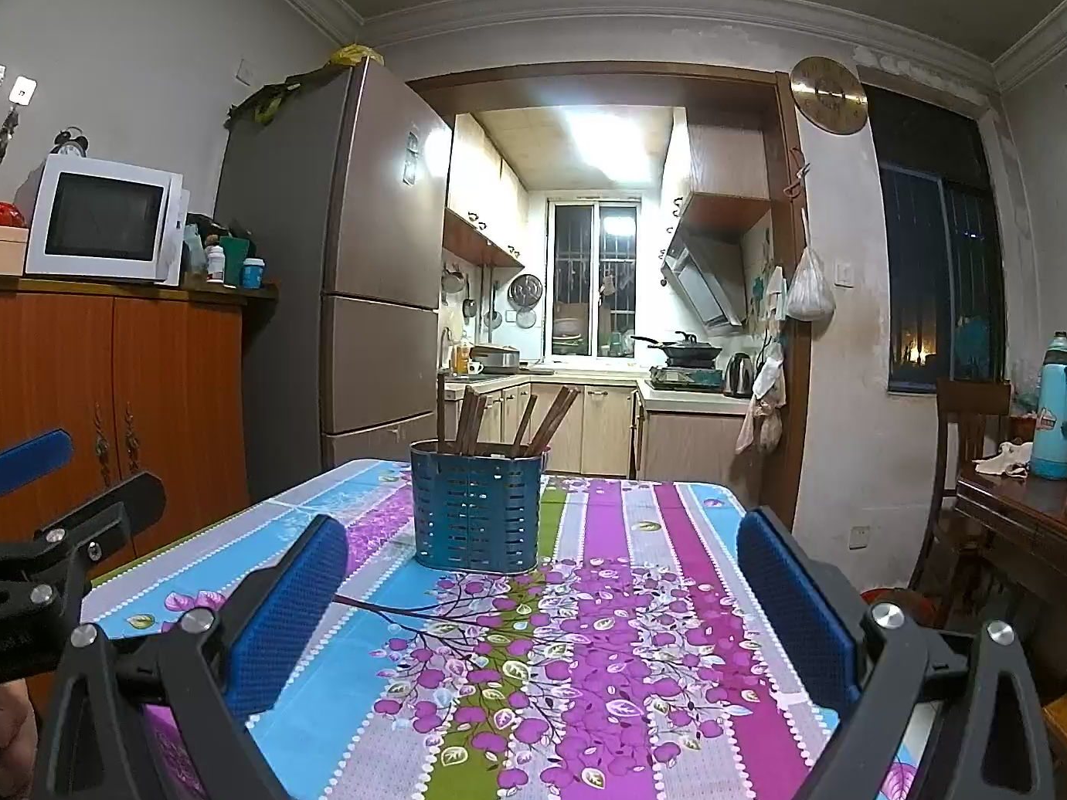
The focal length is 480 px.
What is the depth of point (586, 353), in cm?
397.6
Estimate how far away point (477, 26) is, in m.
1.627
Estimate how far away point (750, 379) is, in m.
2.078
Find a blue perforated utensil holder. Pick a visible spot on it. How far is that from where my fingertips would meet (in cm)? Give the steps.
Where the fingertips would meet: at (547, 516), depth ~ 12.9 cm
Blue perforated utensil holder: at (474, 508), depth ~ 50.7 cm
Ahead = object depth - fingertip depth = 50.7 - 12.9 = 37.8 cm
Right of the fingertips ~ -7.8 cm
Down from the fingertips ~ 9.8 cm
Straight-line distance = sqrt(ahead**2 + right**2 + down**2) = sqrt(37.8**2 + (-7.8)**2 + 9.8**2) = 39.8 cm
